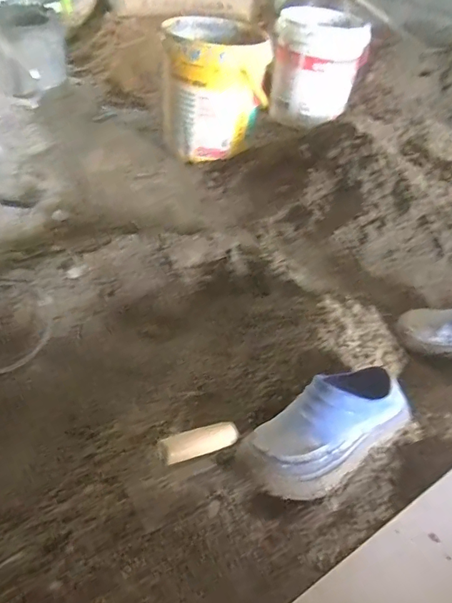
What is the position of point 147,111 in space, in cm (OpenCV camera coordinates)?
(-26.8, -65.1, 155.9)

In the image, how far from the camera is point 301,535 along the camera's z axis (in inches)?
21.25

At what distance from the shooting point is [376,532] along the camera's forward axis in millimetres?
559

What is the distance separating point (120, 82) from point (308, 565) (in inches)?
75.30

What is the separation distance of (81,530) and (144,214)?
0.891 m

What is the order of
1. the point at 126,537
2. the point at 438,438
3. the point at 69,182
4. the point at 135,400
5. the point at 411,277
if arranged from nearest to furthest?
the point at 126,537
the point at 438,438
the point at 135,400
the point at 411,277
the point at 69,182

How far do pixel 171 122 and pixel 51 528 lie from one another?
1.206 metres

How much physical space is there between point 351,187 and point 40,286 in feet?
2.437

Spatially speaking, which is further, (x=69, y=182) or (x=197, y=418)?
(x=69, y=182)

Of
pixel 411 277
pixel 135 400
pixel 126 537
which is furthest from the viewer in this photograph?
pixel 411 277

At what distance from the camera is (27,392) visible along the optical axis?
2.435 ft

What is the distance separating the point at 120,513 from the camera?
1.717 ft

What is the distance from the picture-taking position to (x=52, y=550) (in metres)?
0.490

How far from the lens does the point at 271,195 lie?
126.2 centimetres

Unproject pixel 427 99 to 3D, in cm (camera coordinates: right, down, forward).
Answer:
(83.5, -83.6, 188.7)

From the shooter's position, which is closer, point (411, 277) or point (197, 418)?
point (197, 418)

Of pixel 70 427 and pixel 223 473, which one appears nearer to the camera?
pixel 223 473

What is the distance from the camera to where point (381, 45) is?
6.174 feet

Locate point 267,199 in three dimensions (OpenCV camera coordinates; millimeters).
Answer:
(115, -284, 1261)

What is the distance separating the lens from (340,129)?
1.180m

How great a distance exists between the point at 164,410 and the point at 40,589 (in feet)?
0.998

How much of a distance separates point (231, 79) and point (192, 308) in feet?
2.351

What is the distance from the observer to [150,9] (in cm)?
203.4
